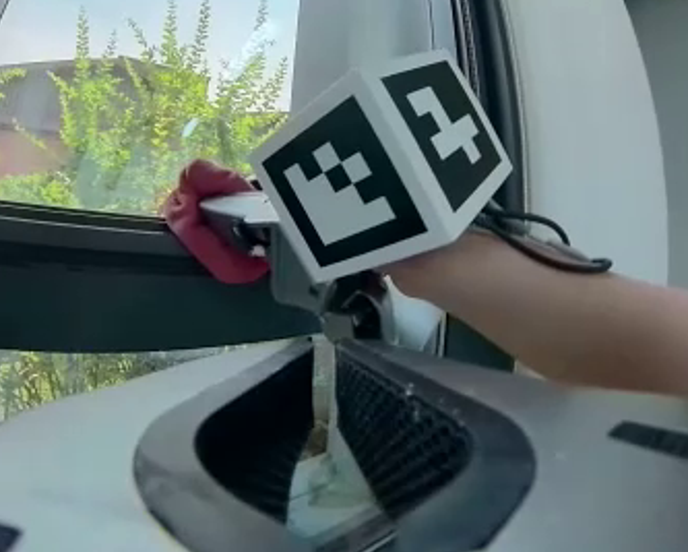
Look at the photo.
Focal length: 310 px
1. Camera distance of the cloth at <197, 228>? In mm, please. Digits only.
207
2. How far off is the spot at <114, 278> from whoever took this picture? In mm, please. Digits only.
188
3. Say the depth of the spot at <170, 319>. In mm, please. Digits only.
220
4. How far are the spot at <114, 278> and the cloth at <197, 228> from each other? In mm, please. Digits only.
69
